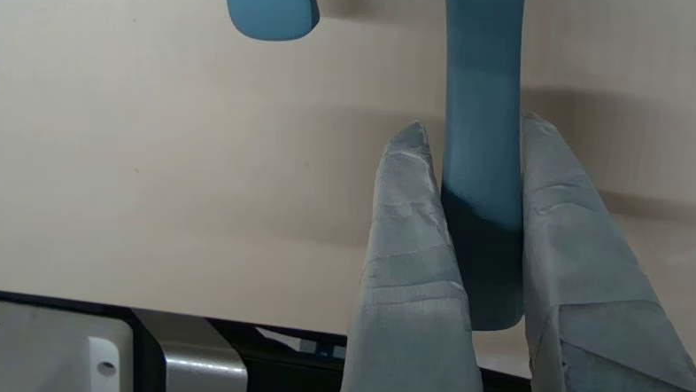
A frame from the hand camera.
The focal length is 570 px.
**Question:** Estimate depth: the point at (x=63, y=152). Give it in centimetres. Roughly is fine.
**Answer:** 23 cm.

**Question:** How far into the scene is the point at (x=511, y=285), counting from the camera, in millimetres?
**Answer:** 120 mm.

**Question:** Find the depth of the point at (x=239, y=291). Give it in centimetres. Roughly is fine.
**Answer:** 26 cm.

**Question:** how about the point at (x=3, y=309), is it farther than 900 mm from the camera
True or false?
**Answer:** False.

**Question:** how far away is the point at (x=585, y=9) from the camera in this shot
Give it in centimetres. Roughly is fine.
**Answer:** 17 cm.

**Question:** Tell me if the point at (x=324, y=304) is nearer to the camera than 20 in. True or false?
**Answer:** True.

